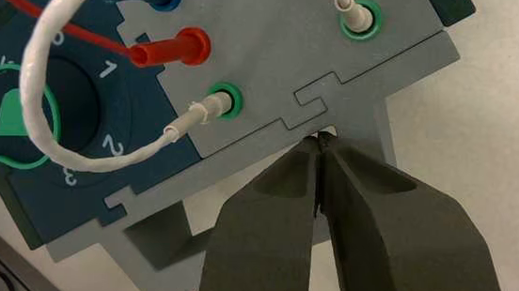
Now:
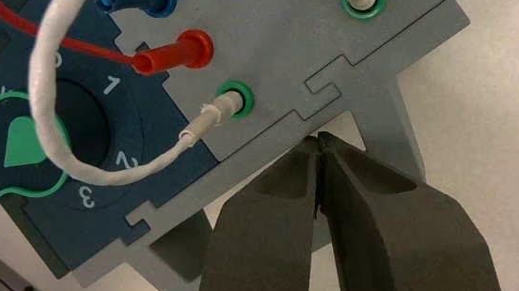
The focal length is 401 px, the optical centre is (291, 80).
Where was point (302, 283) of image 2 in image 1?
on the gripper
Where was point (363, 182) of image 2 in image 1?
on the gripper
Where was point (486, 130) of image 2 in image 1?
out of view
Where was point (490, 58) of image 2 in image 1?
out of view
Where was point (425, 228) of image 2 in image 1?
on the gripper
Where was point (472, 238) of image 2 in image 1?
on the gripper
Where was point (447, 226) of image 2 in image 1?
on the gripper
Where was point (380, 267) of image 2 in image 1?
on the gripper
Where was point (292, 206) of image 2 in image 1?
on the gripper
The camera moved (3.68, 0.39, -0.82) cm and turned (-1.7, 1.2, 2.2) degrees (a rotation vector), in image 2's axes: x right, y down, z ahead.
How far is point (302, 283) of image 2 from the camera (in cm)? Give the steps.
Match in image 1: it moves with the camera, so can't triangulate
Depth by eye ≈ 6.9 cm
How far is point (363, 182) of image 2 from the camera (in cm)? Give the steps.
Match in image 1: it moves with the camera, so can't triangulate
Depth by eye ≈ 9.5 cm
